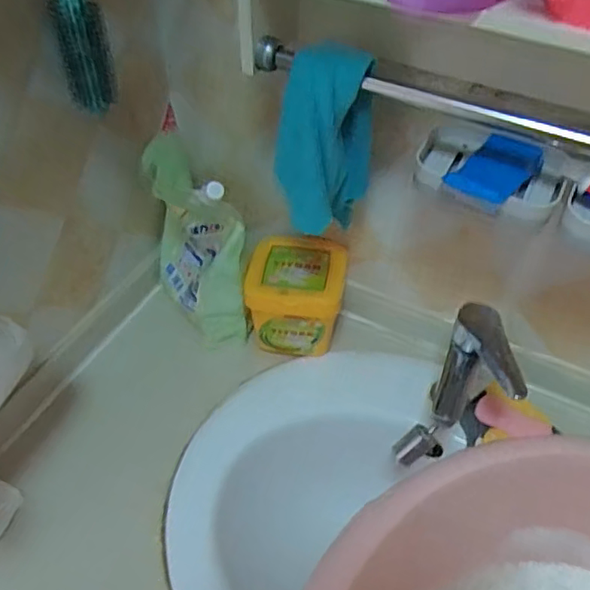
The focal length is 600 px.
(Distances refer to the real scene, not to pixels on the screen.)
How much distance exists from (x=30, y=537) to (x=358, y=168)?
526mm

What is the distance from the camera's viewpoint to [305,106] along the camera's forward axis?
1.684 ft

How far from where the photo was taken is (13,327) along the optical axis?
495 mm

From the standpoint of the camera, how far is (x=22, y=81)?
0.552 meters

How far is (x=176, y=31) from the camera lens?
66.7 cm

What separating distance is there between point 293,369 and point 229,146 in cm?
28.3

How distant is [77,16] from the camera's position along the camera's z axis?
0.498m

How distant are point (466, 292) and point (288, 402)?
0.824 feet

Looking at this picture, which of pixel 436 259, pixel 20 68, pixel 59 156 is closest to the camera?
pixel 20 68

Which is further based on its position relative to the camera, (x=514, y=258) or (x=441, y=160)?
(x=514, y=258)

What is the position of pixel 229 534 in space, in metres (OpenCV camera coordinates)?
(-0.070, 0.256, 0.639)

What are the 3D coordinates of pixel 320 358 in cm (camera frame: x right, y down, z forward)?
(3.3, 8.1, 76.2)

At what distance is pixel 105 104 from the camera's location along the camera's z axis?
56.4cm

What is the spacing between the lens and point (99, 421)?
2.385 feet

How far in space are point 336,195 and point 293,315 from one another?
6.50 inches

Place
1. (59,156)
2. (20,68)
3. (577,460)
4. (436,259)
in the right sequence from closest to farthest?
1. (577,460)
2. (20,68)
3. (59,156)
4. (436,259)

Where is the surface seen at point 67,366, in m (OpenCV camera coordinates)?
(-0.275, 0.086, 0.724)

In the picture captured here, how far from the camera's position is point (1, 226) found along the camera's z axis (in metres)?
0.587

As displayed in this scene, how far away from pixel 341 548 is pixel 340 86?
0.368 meters

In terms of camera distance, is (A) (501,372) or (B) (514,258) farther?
(B) (514,258)

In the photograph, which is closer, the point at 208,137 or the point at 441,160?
the point at 441,160

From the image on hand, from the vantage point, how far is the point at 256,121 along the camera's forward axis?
28.36 inches

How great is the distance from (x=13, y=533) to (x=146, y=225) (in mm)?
390
